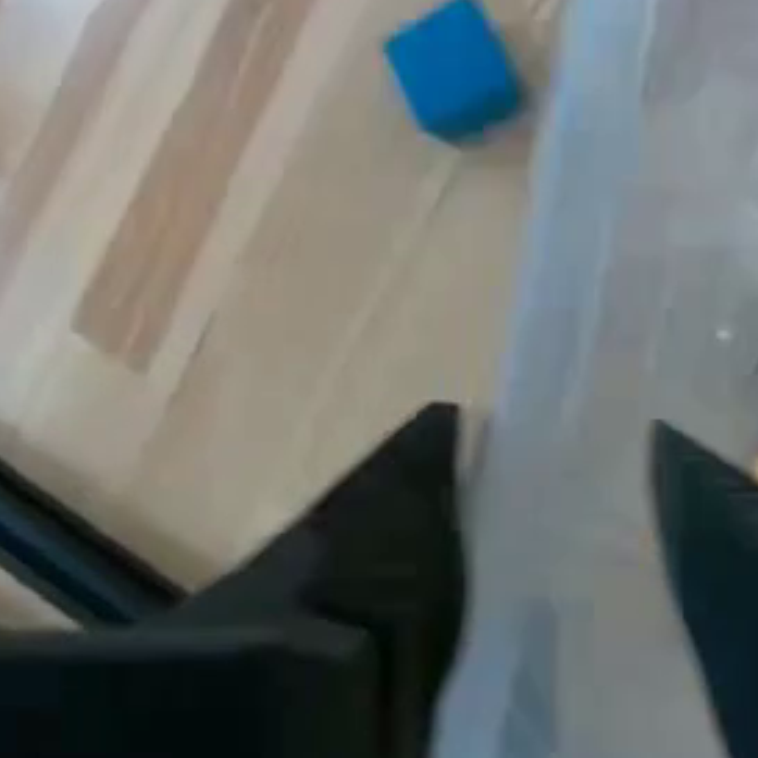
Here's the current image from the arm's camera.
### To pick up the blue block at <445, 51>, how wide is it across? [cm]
About 3.1 centimetres across.

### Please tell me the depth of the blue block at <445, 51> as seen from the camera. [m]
0.258 metres from the camera.

